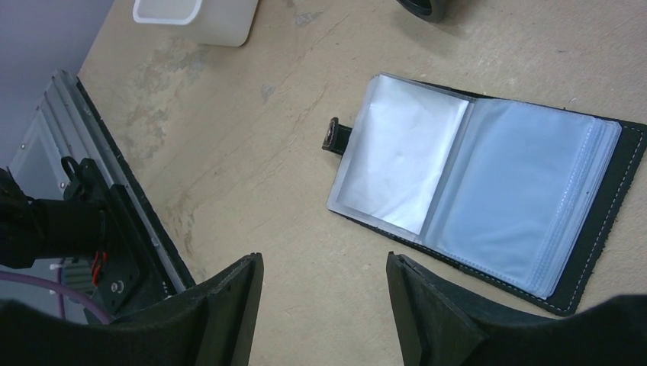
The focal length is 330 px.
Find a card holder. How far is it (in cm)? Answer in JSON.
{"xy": [574, 221], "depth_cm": 16.8}
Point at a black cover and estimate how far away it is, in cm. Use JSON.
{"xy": [560, 304], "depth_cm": 16.9}
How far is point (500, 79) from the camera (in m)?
0.201
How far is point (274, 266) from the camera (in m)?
0.268
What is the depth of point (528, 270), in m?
0.173
